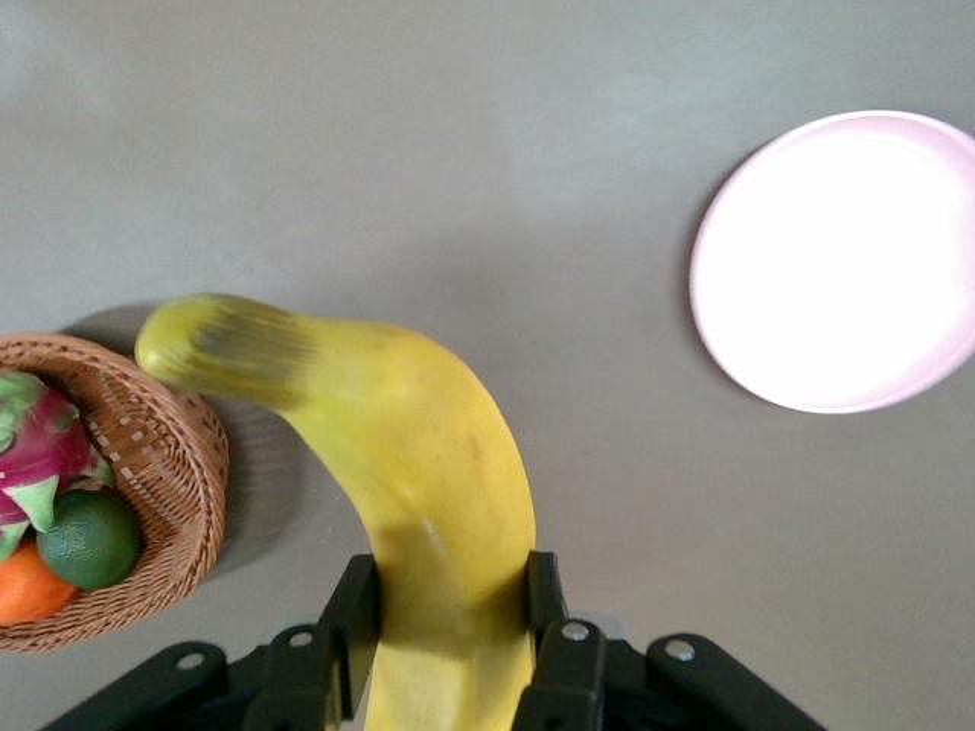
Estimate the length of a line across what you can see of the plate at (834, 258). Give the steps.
Physical span ~ 19.7 cm
Edge pixels: (832, 116), (832, 411)
Span in the image = 411 - 116 = 295 px
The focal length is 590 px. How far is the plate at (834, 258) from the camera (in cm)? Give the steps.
Depth = focal length * physical span / span in the image = 590 * 19.7 / 295 = 39.4 cm
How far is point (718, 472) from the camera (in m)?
0.458
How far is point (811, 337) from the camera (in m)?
0.408
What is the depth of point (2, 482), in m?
0.404
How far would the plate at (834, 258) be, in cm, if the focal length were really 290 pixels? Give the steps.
Depth = focal length * physical span / span in the image = 290 * 19.7 / 295 = 19.4 cm
